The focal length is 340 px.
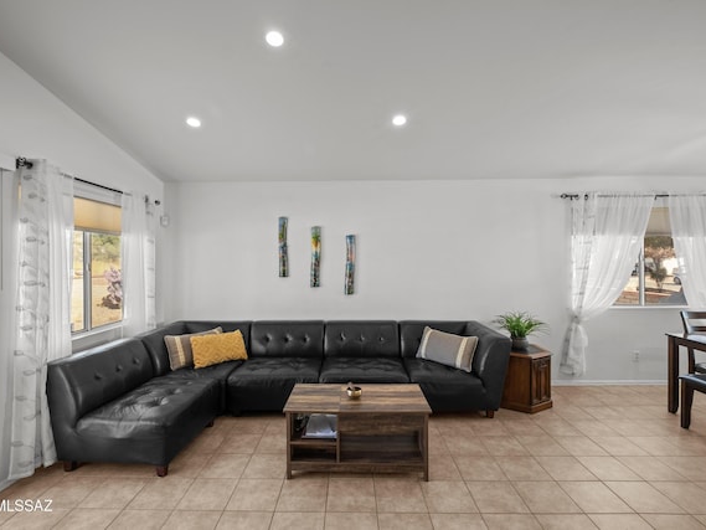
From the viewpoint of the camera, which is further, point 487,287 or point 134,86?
point 487,287

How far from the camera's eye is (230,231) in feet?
13.9

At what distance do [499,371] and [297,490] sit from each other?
208 centimetres

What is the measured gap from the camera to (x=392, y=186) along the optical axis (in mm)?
4266

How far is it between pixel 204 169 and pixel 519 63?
3.25m

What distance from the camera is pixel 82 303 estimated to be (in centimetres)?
311

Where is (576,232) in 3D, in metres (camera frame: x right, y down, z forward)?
(2.60, -0.38, 4.10)

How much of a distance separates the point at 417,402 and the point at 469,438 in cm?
84

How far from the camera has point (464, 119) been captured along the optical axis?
307 centimetres

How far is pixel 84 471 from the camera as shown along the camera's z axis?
7.65 feet

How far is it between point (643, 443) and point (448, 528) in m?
2.05

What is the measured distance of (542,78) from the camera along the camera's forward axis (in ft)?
8.35

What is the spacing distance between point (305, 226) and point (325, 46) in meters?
2.27

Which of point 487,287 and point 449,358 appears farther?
point 487,287

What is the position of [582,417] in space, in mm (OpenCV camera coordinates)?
(2166, 1445, 3327)

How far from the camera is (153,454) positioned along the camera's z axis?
223 cm

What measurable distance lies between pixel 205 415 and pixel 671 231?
540 centimetres

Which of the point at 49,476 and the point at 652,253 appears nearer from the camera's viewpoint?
the point at 49,476

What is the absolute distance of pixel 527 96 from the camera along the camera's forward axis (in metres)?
2.75

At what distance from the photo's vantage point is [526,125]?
125 inches

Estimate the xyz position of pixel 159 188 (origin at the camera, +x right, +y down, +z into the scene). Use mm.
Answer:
(-2323, -921, 4020)

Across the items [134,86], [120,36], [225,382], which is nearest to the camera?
[120,36]

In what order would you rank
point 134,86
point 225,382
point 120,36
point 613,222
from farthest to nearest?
point 613,222, point 225,382, point 134,86, point 120,36
